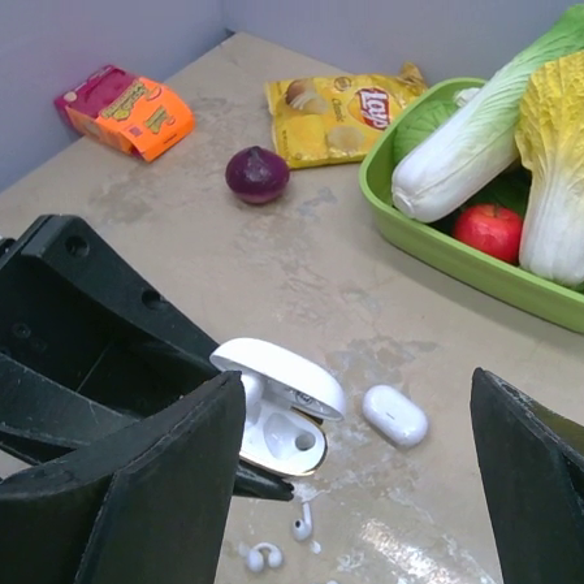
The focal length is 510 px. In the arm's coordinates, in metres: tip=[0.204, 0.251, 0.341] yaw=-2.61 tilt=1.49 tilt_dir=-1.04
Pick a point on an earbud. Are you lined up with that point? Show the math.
Earbud: at (254, 559)
Spot straight below the gripper: (359, 573)
Error right in the image ≈ -0.085 m
Error up in the image ≈ 0.009 m
Image right, in the arm's axes = (cos(yaw), sin(yaw)) = (cos(-2.61), sin(-2.61)) = (-0.862, -0.507)
Image up, in the arm's axes = (-sin(yaw), cos(yaw)) = (0.507, -0.862)
Move = error right · image right + error up · image up = -0.085 · (-0.862, -0.507) + 0.009 · (0.507, -0.862) = (0.078, 0.035) m
Goal = tip + move = (0.204, 0.251) + (0.078, 0.035) = (0.282, 0.286) m
Length of the move = √(0.078² + 0.035²) = 0.085 m
Lined up (within 0.02 m)? 0.085 ≥ 0.02, so no
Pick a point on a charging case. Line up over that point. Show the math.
Charging case: at (292, 393)
Spot straight below the gripper: (359, 573)
Error right in the image ≈ -0.024 m
Error up in the image ≈ 0.013 m
Image right, in the arm's axes = (cos(yaw), sin(yaw)) = (cos(-2.61), sin(-2.61)) = (-0.862, -0.507)
Image up, in the arm's axes = (-sin(yaw), cos(yaw)) = (0.507, -0.862)
Move = error right · image right + error up · image up = -0.024 · (-0.862, -0.507) + 0.013 · (0.507, -0.862) = (0.027, 0.001) m
Goal = tip + move = (0.204, 0.251) + (0.027, 0.001) = (0.231, 0.252) m
Length of the move = √(0.027² + 0.001²) = 0.027 m
Lined up to begin with (within 0.02 m)? 0.027 ≥ 0.02, so no
